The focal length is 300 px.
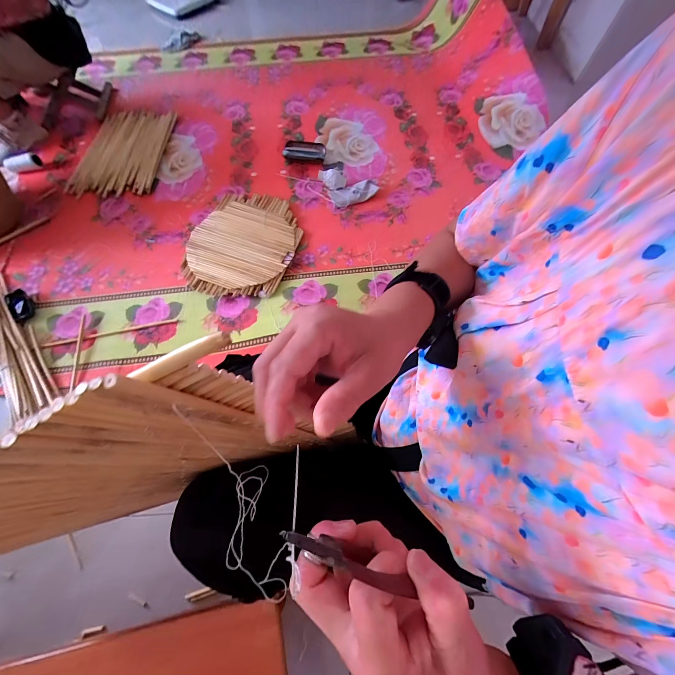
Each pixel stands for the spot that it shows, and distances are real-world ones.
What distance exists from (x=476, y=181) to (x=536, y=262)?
3.301 ft

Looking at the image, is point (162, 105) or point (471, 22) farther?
point (471, 22)

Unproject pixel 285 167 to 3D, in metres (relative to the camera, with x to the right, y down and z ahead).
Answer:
(-0.176, -0.579, 1.015)

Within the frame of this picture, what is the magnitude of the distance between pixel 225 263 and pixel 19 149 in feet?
2.94

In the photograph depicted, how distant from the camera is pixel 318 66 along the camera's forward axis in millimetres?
1095

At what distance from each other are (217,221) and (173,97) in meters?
0.64

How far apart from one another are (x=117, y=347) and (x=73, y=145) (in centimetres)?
90.6

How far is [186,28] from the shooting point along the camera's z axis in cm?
133.2

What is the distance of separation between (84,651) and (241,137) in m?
1.29

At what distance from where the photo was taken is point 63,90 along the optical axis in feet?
3.71

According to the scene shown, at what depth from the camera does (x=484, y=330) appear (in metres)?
0.26

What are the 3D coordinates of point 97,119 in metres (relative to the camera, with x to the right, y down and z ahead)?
(-0.930, -0.844, 1.155)

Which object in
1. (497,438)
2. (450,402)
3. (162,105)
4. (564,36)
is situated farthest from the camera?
(564,36)

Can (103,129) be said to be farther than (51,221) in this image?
Yes

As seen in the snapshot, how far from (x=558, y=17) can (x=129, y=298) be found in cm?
248.6

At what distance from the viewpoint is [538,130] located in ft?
3.89

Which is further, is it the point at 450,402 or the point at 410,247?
the point at 410,247

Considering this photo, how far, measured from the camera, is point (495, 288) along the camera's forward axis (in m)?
0.30

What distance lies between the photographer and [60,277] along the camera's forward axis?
905 mm

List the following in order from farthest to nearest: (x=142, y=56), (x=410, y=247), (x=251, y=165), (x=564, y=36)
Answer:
(x=564, y=36) > (x=142, y=56) > (x=251, y=165) > (x=410, y=247)

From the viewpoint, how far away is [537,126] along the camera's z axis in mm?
1180

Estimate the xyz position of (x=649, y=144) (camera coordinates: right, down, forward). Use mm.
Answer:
(172, -106, 164)

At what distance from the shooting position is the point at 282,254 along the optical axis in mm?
905
